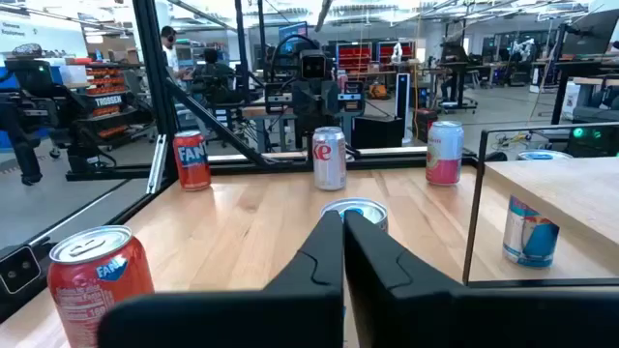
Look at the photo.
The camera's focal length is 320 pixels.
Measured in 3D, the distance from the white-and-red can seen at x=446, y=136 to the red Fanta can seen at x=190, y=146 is 0.507 metres.
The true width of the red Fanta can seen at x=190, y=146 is 0.062 metres.
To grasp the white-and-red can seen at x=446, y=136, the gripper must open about 0.062 metres.
